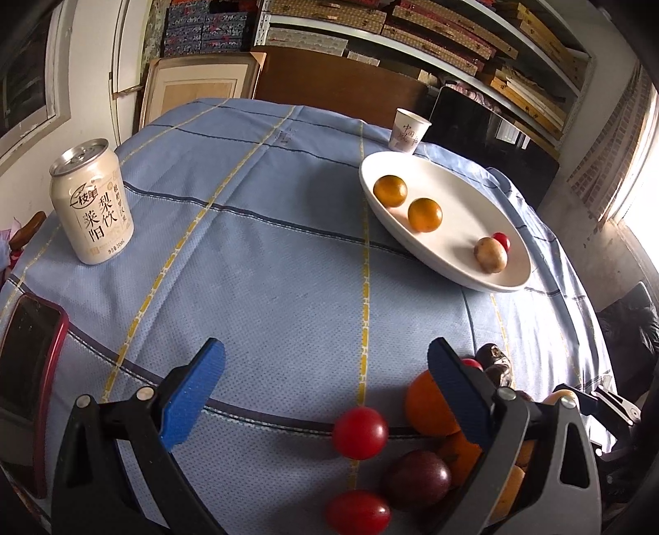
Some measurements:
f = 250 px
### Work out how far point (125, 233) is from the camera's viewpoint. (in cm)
around 16.1 centimetres

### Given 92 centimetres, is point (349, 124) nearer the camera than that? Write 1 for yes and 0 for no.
1

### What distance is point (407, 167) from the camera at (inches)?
around 13.6 inches

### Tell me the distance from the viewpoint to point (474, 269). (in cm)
around 25.2 centimetres

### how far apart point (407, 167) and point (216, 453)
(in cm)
around 39.9 centimetres

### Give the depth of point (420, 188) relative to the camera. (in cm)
around 34.6 centimetres

